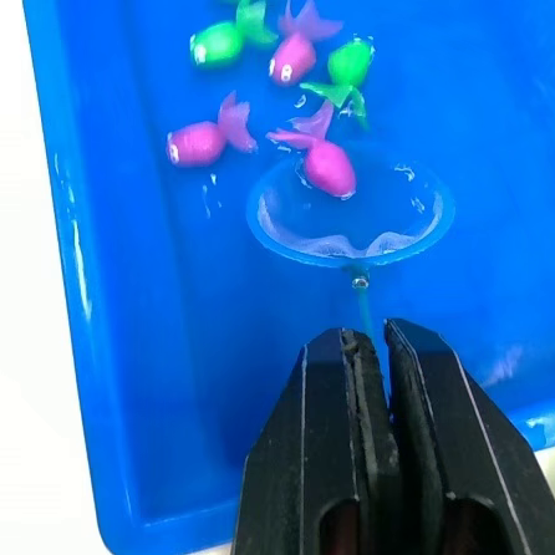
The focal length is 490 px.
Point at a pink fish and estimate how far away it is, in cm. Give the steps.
Location: (197, 143)
Endpoints: (167, 144), (247, 120)
Size in pixels = √((247 − 167)² + (144 − 120)²) = 84 px
True size ≈ 3.3 cm
Distance = focal length × true size ÷ size in pixels = 490 × 3.3 ÷ 84 = 19.2 cm
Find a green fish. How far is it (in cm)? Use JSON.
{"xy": [349, 61], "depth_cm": 20.0}
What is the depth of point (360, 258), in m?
0.163
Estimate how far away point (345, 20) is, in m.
0.219
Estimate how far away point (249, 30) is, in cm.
21.0
